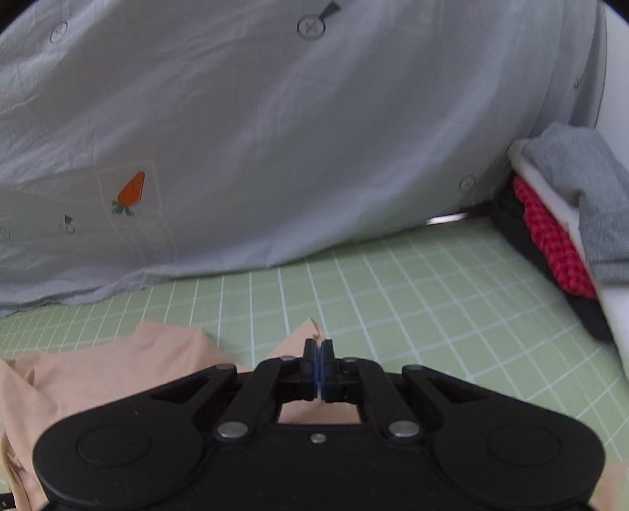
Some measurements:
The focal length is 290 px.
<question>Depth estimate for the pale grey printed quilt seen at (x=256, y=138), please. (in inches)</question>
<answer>~11.5 in</answer>
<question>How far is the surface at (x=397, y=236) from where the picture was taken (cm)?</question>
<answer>~43.7 cm</answer>
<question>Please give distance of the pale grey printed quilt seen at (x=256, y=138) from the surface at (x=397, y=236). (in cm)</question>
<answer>~25.4 cm</answer>
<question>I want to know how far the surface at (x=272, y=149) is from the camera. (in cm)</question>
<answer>~30.5 cm</answer>
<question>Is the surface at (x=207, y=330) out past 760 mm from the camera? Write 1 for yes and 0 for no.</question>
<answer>0</answer>
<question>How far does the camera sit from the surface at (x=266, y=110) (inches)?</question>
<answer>~10.8 in</answer>
